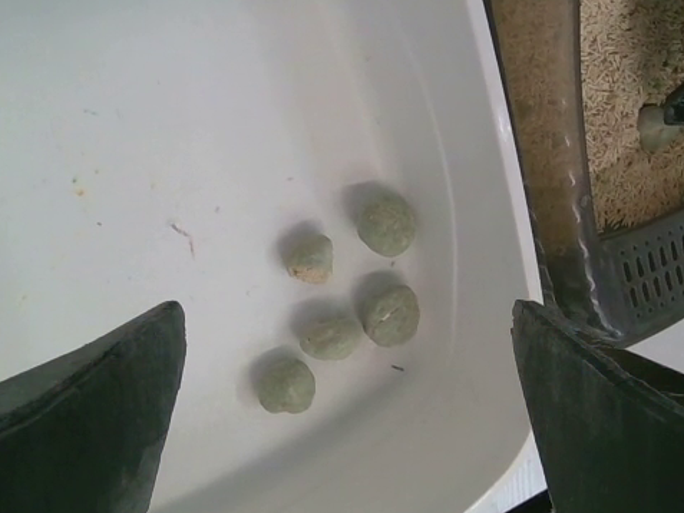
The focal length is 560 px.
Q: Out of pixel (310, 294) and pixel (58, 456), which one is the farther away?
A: Pixel (310, 294).
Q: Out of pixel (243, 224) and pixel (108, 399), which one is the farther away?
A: Pixel (243, 224).
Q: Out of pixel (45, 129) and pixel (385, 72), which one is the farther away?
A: Pixel (385, 72).
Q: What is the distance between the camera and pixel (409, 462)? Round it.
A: 0.31 metres.
